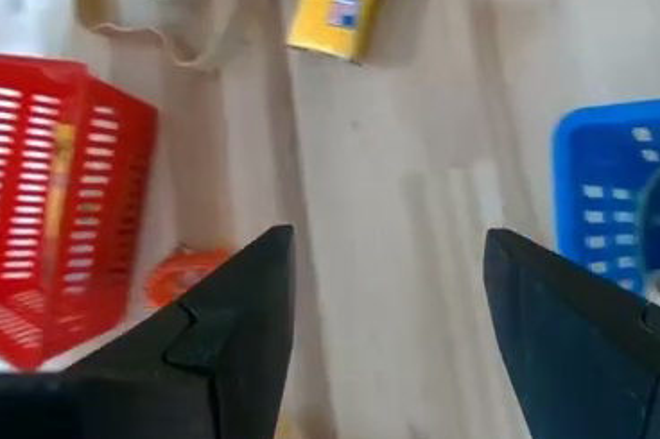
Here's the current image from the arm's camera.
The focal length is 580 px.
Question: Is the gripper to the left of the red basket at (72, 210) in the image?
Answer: no

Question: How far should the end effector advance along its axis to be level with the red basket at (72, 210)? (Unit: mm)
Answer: 158 millimeters

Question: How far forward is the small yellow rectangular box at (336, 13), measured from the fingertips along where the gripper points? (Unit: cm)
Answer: 15.7 centimeters

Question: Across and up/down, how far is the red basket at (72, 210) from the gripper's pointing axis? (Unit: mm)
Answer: 137 millimeters left, 63 millimeters down

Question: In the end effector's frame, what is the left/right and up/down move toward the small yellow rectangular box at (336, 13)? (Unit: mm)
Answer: 10 millimeters left, 30 millimeters up

